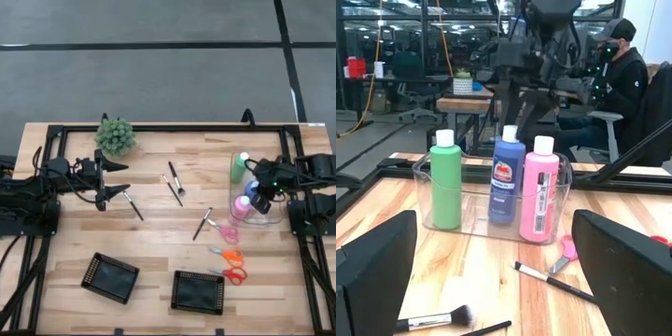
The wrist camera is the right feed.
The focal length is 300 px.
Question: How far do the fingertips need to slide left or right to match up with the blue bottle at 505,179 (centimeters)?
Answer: Probably 4.2 centimeters to the right.

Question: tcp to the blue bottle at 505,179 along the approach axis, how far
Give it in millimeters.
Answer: About 361 millimeters, forward only.

